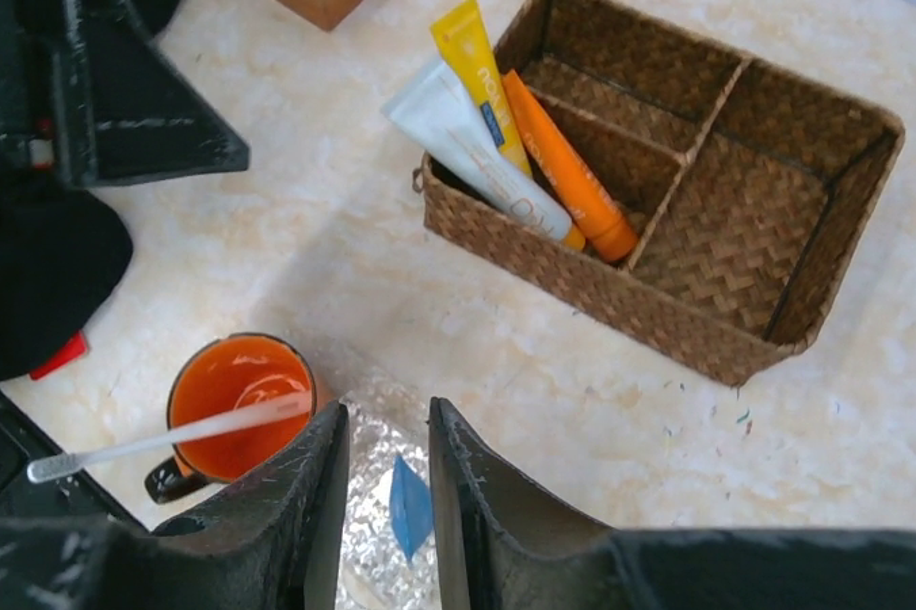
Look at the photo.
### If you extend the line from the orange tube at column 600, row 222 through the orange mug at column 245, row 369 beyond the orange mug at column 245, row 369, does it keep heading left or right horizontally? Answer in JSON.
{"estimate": "left"}

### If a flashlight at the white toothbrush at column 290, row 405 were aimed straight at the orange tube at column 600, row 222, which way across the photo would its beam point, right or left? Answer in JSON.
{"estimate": "right"}

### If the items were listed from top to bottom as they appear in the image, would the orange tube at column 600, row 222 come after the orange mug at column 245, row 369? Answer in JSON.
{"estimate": "no"}

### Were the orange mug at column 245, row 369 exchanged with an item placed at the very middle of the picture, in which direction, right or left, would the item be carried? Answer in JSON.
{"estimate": "left"}

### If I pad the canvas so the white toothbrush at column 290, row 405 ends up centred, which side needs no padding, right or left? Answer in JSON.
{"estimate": "right"}

